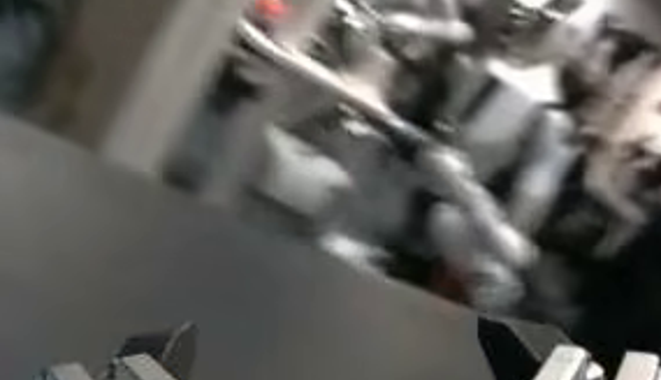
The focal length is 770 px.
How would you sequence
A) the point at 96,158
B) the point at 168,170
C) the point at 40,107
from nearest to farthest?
the point at 96,158 < the point at 40,107 < the point at 168,170

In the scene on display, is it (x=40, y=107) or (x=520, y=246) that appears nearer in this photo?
(x=40, y=107)

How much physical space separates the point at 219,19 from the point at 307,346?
860mm

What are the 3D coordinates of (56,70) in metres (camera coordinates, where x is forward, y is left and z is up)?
(1.784, 0.652, 0.284)

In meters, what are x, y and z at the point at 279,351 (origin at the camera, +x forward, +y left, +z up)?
(0.508, 0.034, -0.106)

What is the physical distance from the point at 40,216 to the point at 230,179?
1.199 metres

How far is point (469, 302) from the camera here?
234.6 centimetres

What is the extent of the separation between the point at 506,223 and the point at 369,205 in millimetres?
2021

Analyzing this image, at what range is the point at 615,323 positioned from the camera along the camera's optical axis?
9.180 ft

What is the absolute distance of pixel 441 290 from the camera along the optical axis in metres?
2.363

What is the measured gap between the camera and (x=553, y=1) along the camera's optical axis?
208.1 centimetres

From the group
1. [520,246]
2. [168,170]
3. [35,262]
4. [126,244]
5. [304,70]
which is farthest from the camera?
[168,170]

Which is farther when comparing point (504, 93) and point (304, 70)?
point (504, 93)

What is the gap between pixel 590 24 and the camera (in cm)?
207.5

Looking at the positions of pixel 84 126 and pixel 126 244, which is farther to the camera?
pixel 84 126

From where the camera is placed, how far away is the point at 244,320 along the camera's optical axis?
0.512 metres

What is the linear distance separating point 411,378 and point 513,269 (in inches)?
59.18

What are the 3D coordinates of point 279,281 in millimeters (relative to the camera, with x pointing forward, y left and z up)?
(593, 40, -70)

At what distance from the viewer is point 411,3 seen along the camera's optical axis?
2947mm

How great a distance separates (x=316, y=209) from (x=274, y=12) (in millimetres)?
1705

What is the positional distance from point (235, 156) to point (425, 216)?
0.876 metres

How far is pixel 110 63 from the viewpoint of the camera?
1.449 m

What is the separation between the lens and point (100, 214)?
0.509m
